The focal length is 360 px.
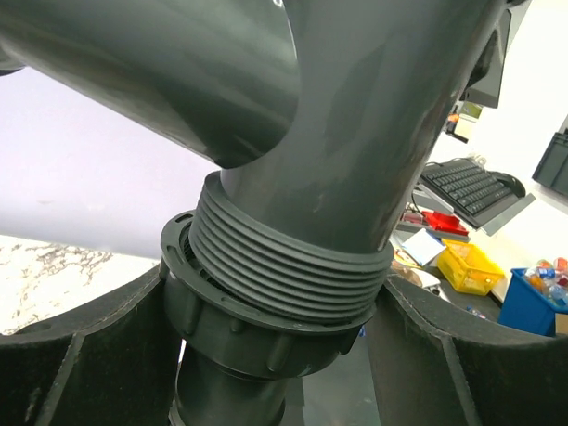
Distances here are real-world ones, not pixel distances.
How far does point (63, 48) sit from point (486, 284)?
315.4 cm

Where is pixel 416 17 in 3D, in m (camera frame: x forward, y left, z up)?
(0.068, -0.025, 0.037)

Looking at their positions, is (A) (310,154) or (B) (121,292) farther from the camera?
(B) (121,292)

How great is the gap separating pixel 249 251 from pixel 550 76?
3.128 m

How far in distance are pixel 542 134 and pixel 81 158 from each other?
9.243 ft

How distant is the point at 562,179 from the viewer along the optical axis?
232.7 cm

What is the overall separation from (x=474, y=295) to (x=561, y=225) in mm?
788

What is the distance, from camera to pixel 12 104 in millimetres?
767

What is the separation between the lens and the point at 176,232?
0.362ft

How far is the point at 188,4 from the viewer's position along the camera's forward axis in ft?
0.229

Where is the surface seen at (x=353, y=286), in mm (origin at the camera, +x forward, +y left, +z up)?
(89, -17, -18)

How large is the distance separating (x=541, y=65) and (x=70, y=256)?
121.44 inches

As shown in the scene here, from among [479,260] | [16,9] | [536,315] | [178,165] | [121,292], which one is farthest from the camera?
[479,260]

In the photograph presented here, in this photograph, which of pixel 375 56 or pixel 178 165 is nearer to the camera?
pixel 375 56

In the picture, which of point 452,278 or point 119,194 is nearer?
point 119,194

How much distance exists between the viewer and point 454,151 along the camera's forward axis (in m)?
3.497

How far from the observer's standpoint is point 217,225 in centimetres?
8.7

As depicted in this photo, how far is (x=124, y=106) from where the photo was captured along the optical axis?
81 mm

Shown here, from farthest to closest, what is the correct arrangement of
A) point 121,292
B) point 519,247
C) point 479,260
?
point 479,260
point 519,247
point 121,292

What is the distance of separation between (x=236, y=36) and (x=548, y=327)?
7.976 ft

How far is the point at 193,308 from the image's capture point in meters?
0.093

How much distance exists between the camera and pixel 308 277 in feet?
0.280

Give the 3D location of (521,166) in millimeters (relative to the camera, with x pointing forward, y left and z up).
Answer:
(2625, -1750, 343)
